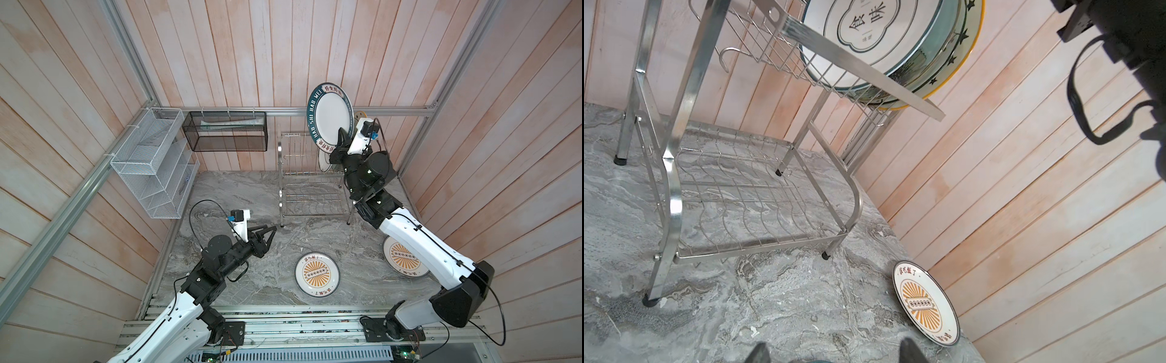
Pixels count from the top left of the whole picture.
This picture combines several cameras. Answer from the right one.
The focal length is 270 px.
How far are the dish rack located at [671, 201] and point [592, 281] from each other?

146 mm

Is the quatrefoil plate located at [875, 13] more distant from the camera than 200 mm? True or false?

true

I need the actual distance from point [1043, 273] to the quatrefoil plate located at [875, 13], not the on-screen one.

637 mm

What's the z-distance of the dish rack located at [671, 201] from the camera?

232 mm

